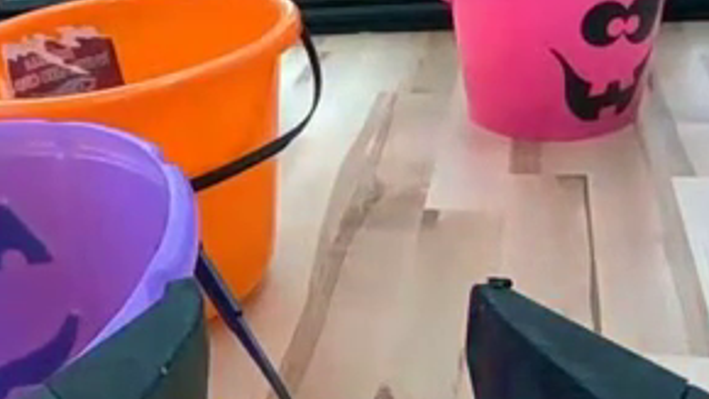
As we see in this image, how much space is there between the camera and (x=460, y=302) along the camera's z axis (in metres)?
0.374

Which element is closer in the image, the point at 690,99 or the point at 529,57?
the point at 529,57

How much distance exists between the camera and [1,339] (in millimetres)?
283

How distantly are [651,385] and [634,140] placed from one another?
0.451 metres

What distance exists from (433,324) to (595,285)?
78 mm

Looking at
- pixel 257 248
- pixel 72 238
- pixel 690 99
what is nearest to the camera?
pixel 72 238

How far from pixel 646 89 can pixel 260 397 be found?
377mm

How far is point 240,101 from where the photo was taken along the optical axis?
0.307m

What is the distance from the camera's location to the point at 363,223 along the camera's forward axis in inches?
17.47

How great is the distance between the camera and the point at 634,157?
1.589 ft

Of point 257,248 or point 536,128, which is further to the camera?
point 536,128

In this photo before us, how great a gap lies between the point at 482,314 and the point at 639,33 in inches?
16.73

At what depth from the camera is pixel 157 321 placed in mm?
90

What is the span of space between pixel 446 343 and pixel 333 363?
0.049 m

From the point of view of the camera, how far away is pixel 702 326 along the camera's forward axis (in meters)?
0.347

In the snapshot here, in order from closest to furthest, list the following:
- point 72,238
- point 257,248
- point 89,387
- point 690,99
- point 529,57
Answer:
1. point 89,387
2. point 72,238
3. point 257,248
4. point 529,57
5. point 690,99

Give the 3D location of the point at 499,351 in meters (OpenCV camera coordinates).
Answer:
(0.017, 0.018, 0.096)

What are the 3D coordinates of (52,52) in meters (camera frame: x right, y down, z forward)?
(-0.158, -0.077, 0.397)

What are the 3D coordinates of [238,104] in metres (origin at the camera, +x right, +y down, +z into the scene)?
(-0.046, -0.037, 0.307)

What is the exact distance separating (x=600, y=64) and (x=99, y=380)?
45.0 cm

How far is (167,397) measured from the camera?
79 millimetres

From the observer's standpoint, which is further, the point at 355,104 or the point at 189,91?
the point at 355,104

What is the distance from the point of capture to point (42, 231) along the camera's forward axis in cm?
26.6
